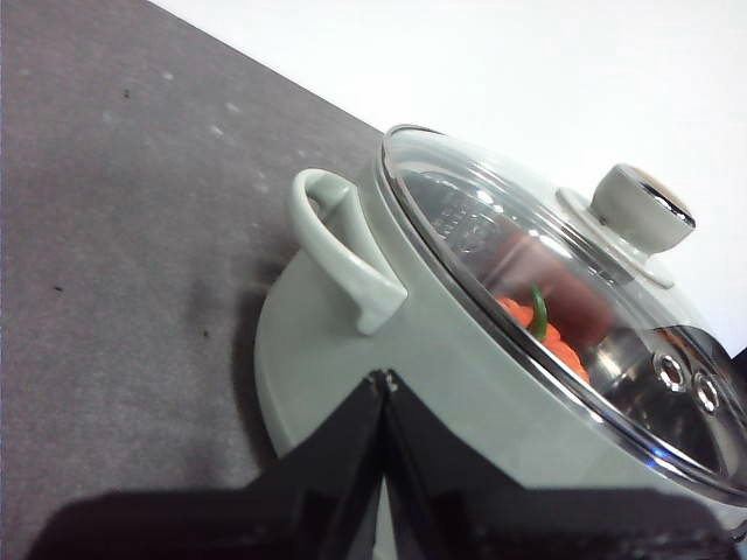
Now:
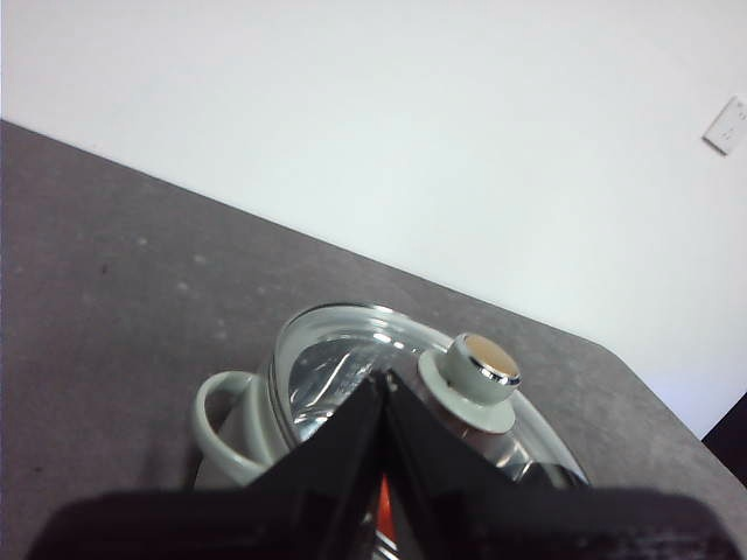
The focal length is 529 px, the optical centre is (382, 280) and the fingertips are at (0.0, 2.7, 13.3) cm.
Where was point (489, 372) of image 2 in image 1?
[667, 202]
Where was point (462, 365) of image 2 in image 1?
[629, 192]
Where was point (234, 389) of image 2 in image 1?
[328, 196]
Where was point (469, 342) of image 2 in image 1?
[635, 169]
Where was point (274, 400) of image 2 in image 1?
[393, 202]
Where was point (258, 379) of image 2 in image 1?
[358, 191]
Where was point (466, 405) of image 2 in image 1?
[624, 246]
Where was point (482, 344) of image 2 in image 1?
[645, 176]
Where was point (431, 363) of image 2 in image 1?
[570, 198]
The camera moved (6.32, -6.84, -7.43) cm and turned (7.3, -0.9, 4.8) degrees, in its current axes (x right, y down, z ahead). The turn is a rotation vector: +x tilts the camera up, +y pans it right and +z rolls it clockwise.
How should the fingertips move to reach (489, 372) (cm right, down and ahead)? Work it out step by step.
Match in image 1: (667, 202)
Lens distortion: small
Without the rotation = (667, 202) rotated by (-7.3, 0.9, -4.8) degrees = (669, 246)
Shift in x = 669 - 489 = 180 px
Pixels from centre = 669 - 382 = 287 px
Depth = (focal length · move right - pixels from centre · move ahead) / shift = (529 · 6.32 - 287 · (-7.43)) / 180 = (3343.28 - (-2132.41)) / 180 = 5475.69 / 180 = 30.4 cm
Right of the camera = (x - centre x) · depth / focal length = (489 - 382) · 30.4 / 529 = 6.1 cm
Down from the camera = (y - centre y) · depth / focal length = (372 - 280) · 30.4 / 529 = 5.3 cm
From the fingertips = (right, down, depth) - fingertips = (6.1, 5.3, 30.4) - (0.0, 2.7, 13.3) = (6.1, 2.6, 17.1) cm
Between the fingers? no
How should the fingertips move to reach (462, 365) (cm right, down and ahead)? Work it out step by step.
Match in image 1: (629, 192)
Lens distortion: small
Without the rotation = (629, 192) rotated by (-7.3, 0.9, -4.8) degrees = (630, 239)
Shift in x = 630 - 462 = 168 px
Pixels from centre = 630 - 382 = 248 px
Depth = (focal length · move right - pixels from centre · move ahead) / shift = (529 · 6.32 - 248 · (-7.43)) / 168 = (3343.28 - (-1842.64)) / 168 = 5185.92 / 168 = 30.9 cm
Right of the camera = (x - centre x) · depth / focal length = (462 - 382) · 30.9 / 529 = 4.7 cm
Down from the camera = (y - centre y) · depth / focal length = (365 - 280) · 30.9 / 529 = 5.0 cm
From the fingertips = (right, down, depth) - fingertips = (4.7, 5.0, 30.9) - (0.0, 2.7, 13.3) = (4.7, 2.3, 17.6) cm
Between the fingers? no
